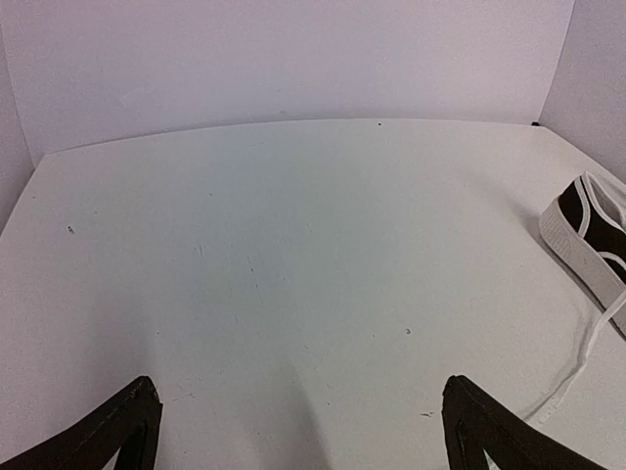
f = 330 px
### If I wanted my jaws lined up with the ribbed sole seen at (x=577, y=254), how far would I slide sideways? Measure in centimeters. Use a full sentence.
Lining my fingers up with the ribbed sole seen at (x=577, y=254) takes a sideways move of 28.6 cm to the right.

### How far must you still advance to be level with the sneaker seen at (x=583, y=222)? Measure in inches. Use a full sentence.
For the fingertips to be even with the sneaker seen at (x=583, y=222), the arm must advance 7.0 in.

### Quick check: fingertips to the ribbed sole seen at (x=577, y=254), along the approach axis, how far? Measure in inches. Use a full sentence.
The gripper's remaining advance to be level with the ribbed sole seen at (x=577, y=254) is 6.7 in.

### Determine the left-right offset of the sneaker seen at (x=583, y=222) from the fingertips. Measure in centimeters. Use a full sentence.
The off-center distance of the sneaker seen at (x=583, y=222) from the gripper centerline is 29.0 cm to the right.

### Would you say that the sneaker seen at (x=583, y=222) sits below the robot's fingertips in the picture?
No.

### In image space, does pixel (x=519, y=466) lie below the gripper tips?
Yes.

